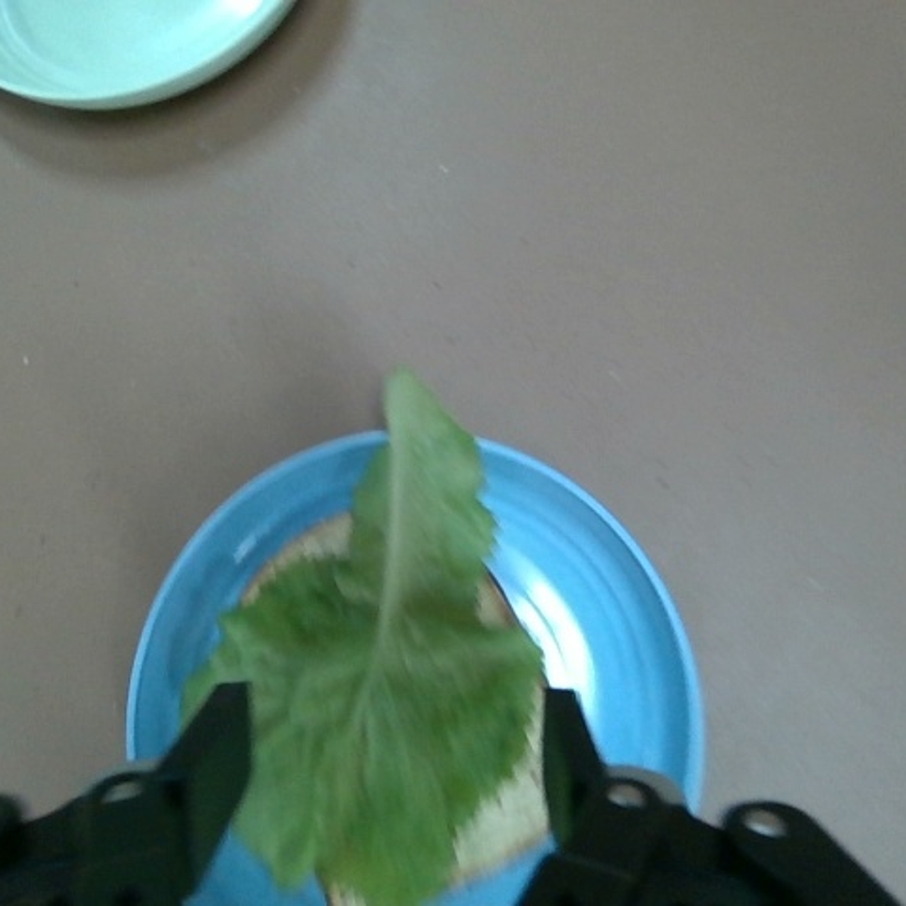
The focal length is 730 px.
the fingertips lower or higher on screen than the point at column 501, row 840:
higher
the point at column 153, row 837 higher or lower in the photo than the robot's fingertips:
lower
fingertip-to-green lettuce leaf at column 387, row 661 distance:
3 inches
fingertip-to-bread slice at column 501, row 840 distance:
5 inches
